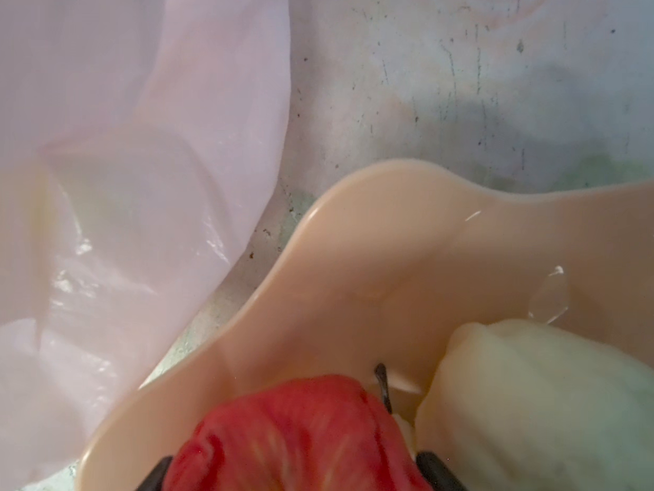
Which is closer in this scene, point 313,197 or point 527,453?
point 527,453

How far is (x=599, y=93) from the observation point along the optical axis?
16.8 cm

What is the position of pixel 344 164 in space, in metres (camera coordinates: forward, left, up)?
(0.159, -0.007, 0.032)

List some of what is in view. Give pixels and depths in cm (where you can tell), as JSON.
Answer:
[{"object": "cream fruit", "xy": [572, 432], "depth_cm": 9.1}, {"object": "red fruit", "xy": [299, 475]}, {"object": "peach plate", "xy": [381, 244], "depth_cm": 10.7}]

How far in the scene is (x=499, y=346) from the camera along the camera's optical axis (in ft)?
0.349

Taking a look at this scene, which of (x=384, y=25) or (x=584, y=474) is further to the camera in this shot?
(x=384, y=25)

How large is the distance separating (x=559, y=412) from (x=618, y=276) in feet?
0.160

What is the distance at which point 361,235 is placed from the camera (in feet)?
0.333

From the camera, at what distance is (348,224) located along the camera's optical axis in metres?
0.097

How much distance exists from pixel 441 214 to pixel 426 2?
10.4cm

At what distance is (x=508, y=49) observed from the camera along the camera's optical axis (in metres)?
0.165

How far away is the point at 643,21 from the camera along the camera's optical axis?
0.169 meters

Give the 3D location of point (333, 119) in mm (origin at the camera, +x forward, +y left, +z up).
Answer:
(159, -2, 50)

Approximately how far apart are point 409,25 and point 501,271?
0.106 metres

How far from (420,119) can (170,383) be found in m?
0.138

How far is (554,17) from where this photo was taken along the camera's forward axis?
0.546 ft

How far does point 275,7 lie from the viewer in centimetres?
15.7
